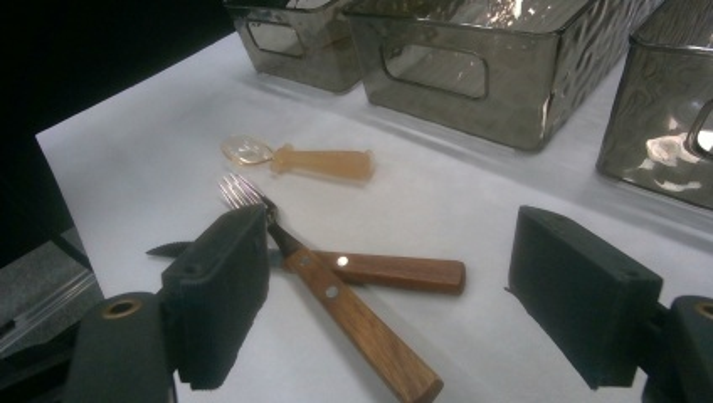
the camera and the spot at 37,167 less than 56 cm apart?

nope

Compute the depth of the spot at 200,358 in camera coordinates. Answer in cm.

6.6 cm

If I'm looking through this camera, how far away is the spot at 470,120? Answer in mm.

242 mm

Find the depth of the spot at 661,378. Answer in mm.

61 mm

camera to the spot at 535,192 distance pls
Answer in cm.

20.8 cm

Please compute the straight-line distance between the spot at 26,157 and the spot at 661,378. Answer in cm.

136.5 cm

